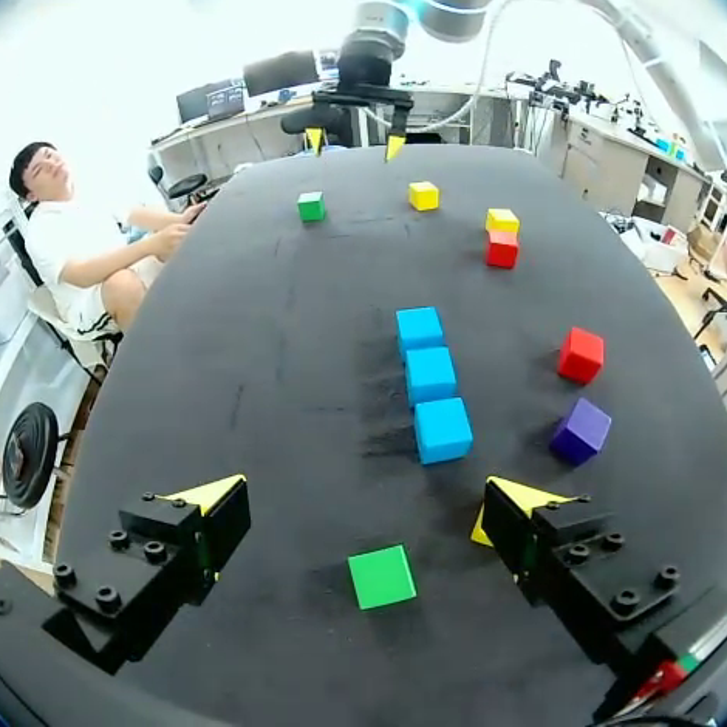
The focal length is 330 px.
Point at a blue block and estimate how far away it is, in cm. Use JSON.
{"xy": [444, 433], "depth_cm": 18.6}
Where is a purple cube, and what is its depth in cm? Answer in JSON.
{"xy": [582, 433], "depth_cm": 17.3}
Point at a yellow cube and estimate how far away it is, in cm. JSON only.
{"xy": [423, 194], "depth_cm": 38.5}
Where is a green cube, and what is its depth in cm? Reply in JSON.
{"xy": [382, 576], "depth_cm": 14.1}
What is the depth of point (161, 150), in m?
1.96
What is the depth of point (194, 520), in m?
0.07
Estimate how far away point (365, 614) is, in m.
0.15
